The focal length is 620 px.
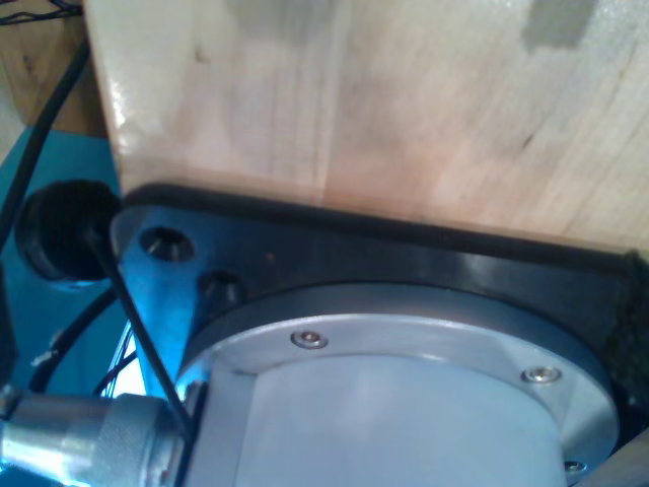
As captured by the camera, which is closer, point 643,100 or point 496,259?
point 643,100

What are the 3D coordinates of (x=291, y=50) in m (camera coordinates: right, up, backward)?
(-0.005, 0.032, -0.101)

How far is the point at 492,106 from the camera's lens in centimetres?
10.5

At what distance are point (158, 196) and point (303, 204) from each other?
0.098 ft

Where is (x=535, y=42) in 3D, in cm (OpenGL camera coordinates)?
(3.3, 3.1, -9.5)

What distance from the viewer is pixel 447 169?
4.63 inches

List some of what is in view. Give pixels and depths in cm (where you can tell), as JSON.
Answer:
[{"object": "black base plate", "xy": [335, 255], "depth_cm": 13.2}, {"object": "silver arm ring", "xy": [406, 336]}]

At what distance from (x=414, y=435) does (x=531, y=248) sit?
0.164 ft

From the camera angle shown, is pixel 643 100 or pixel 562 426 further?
pixel 562 426

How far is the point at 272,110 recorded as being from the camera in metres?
0.111

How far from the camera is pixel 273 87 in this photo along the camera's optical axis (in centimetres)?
10.7

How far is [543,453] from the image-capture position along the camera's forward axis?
0.147 m

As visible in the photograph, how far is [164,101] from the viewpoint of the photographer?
11.2cm

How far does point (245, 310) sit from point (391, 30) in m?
0.077

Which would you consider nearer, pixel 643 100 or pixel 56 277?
pixel 643 100

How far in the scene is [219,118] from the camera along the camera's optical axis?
0.373 feet

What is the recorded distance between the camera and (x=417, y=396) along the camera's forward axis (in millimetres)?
137

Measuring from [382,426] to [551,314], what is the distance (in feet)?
0.151
